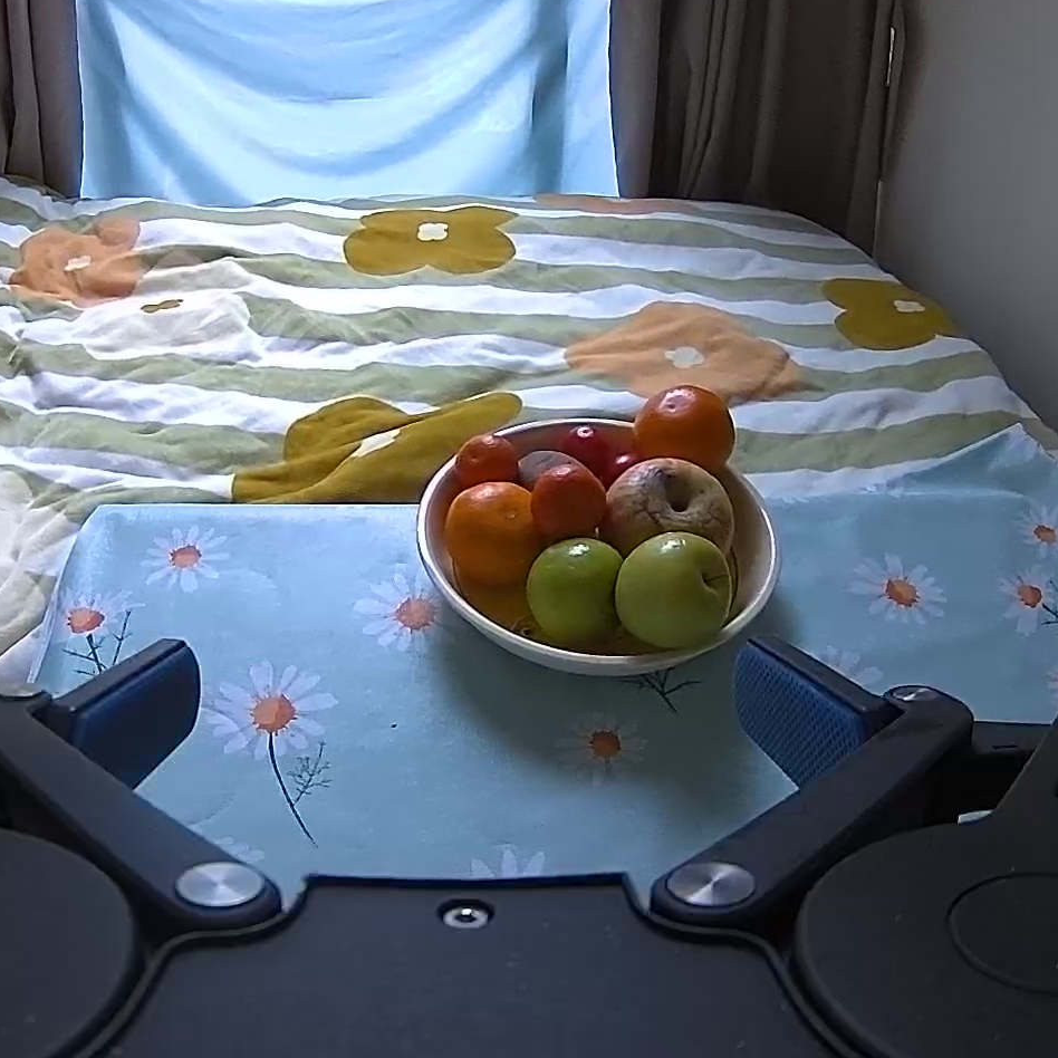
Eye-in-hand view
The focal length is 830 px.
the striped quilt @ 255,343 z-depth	106 centimetres
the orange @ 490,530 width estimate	5 centimetres
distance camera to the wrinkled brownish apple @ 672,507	42 centimetres
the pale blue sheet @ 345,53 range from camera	153 centimetres
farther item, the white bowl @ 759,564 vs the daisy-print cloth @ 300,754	the white bowl
